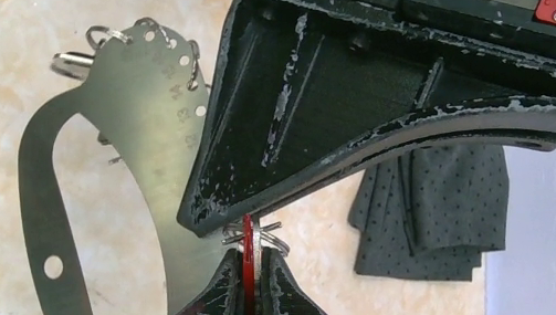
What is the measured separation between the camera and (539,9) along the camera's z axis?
0.350 feet

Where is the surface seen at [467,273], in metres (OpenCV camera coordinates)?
(0.269, 0.166, 0.674)

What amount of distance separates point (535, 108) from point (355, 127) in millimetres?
46

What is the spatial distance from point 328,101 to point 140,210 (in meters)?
0.303

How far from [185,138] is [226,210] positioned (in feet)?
0.109

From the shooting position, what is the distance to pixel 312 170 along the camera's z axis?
14.2 centimetres

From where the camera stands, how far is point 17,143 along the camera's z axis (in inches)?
13.87

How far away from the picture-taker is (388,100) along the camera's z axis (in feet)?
0.449

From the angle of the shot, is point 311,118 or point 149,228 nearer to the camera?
point 311,118

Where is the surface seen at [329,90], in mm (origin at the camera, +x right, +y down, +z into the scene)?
(15, -20, 144)

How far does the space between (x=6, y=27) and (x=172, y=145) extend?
0.851 ft

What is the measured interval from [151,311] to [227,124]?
30.7 cm

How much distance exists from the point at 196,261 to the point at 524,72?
114 mm

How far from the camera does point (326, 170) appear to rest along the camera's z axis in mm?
141

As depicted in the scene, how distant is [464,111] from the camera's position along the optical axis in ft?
0.394

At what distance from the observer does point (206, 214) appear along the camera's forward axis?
15.7 cm

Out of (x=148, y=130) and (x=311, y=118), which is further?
(x=148, y=130)

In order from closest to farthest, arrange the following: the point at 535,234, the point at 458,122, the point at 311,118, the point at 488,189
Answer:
1. the point at 458,122
2. the point at 311,118
3. the point at 488,189
4. the point at 535,234

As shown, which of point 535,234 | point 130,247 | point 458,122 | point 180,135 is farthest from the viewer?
point 535,234

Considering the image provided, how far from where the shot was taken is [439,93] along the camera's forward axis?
0.423 feet

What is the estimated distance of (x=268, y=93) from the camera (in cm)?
15.1

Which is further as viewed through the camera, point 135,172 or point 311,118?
point 135,172

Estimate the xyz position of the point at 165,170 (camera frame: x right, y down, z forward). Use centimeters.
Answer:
(-4.1, 0.5, 17.1)
